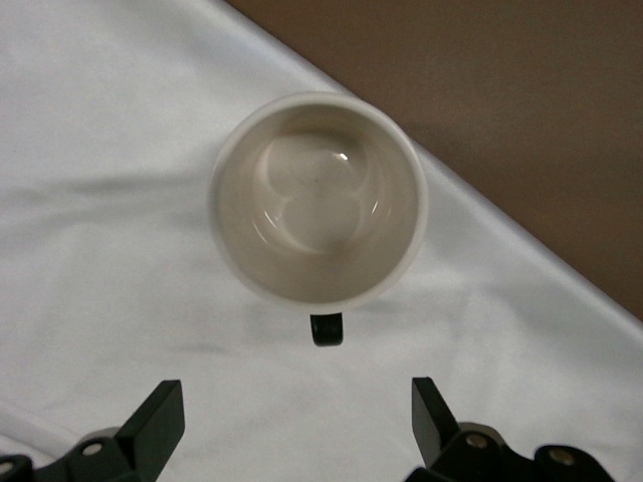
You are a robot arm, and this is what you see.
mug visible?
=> yes
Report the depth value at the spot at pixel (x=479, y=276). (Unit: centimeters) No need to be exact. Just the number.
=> 25
